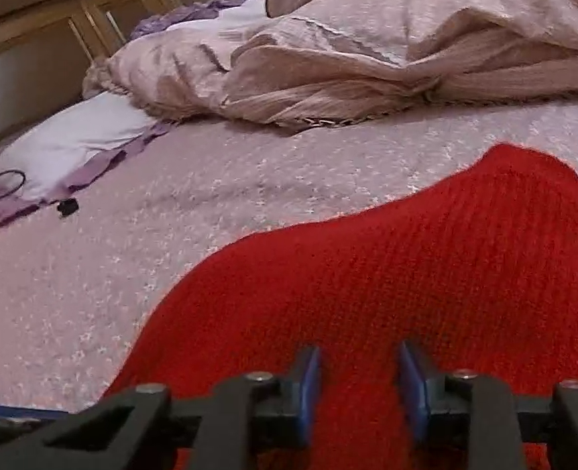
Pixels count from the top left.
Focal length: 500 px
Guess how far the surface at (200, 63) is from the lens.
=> Approximately 85 cm
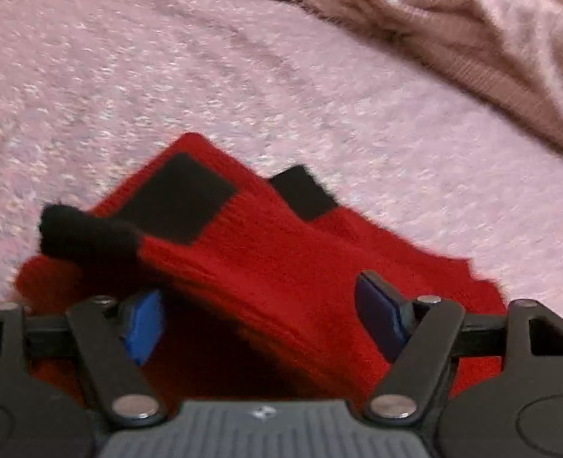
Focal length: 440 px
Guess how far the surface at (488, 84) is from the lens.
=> Approximately 52 cm
